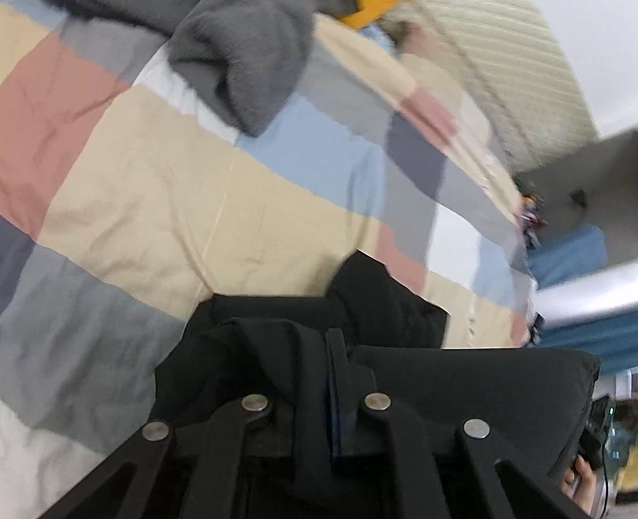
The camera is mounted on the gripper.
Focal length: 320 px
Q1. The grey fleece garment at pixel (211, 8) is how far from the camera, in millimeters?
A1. Estimated at 299 mm.

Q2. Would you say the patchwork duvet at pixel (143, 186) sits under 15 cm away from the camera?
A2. No

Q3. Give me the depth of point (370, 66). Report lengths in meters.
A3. Roughly 0.572 m from the viewpoint.

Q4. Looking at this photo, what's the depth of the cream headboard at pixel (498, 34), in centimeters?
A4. It's 74.9 cm away.

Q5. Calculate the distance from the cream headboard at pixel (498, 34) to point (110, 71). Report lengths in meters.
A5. Close to 1.106 m.

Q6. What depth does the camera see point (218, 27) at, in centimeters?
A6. 29.9 cm or so.

